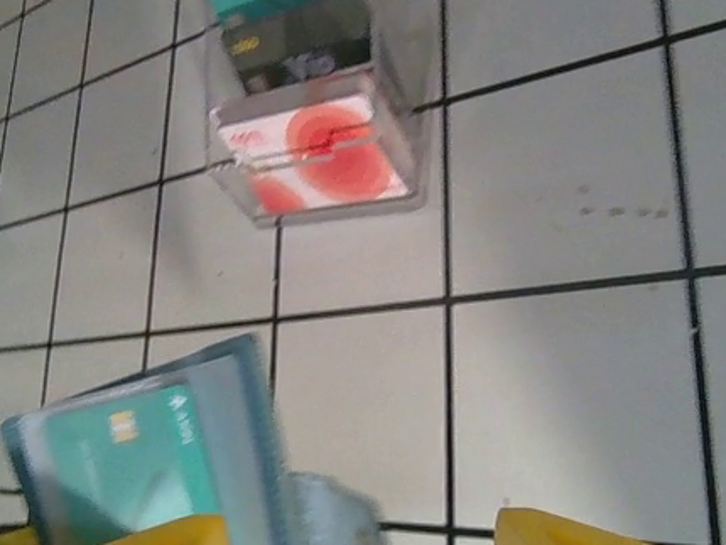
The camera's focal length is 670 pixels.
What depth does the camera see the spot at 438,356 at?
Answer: I'd estimate 30 centimeters.
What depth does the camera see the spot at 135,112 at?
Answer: I'd estimate 46 centimeters.
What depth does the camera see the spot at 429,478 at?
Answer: I'd estimate 29 centimeters.
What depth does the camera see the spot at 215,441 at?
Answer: I'd estimate 20 centimeters.
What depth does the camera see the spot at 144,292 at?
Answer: I'd estimate 41 centimeters.
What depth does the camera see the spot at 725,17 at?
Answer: I'd estimate 27 centimeters.
